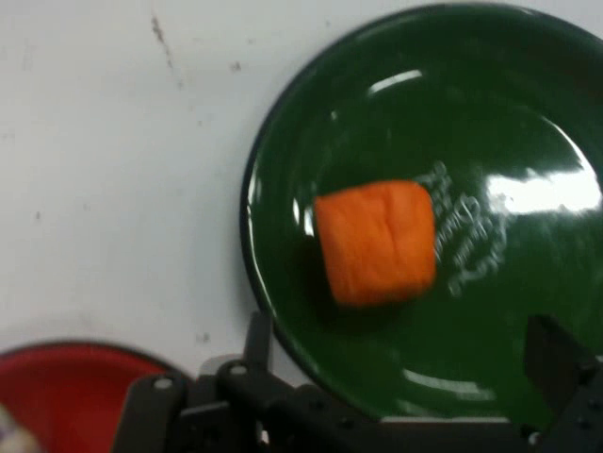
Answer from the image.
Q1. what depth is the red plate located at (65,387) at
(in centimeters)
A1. 29.2cm

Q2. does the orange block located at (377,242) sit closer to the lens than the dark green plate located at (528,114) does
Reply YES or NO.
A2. YES

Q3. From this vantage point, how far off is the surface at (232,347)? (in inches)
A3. 12.0in

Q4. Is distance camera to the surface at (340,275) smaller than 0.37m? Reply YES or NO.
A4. YES

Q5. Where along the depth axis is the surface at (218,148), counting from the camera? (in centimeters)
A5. 33.7cm

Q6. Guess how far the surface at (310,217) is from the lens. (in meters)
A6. 0.311m

